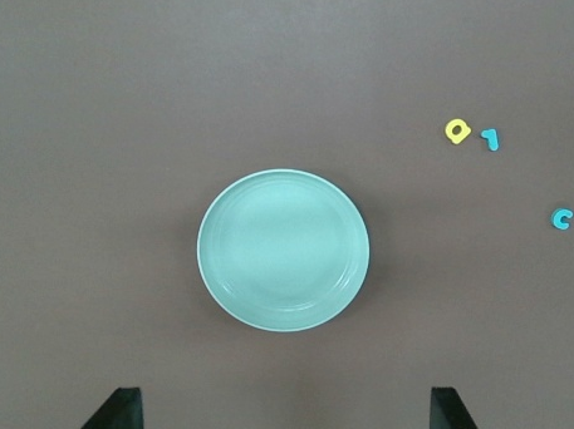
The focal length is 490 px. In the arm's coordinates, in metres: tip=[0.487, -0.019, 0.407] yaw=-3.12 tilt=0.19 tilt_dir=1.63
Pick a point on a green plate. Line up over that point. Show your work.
Green plate: at (283, 236)
Going straight down, the gripper lands at: (306, 174)
Gap right in the picture ≈ -0.030 m
Gap up in the picture ≈ -0.078 m
Picture right, in the arm's axes = (cos(yaw), sin(yaw)) = (cos(-3.12), sin(-3.12)) = (-1.000, -0.022)
Picture up, in the arm's axes = (-sin(yaw), cos(yaw)) = (0.022, -1.000)
Move = gap right · picture right + gap up · picture up = -0.030 · (-1.000, -0.022) + (-0.078) · (0.022, -1.000) = (0.028, 0.079) m
Target = tip + move = (0.487, -0.019) + (0.028, 0.079) = (0.515, 0.060) m
Distance to move = √(0.028² + 0.079²) = 0.084 m
Lined up to begin with (within 0.02 m)? 0.084 ≥ 0.02, so no
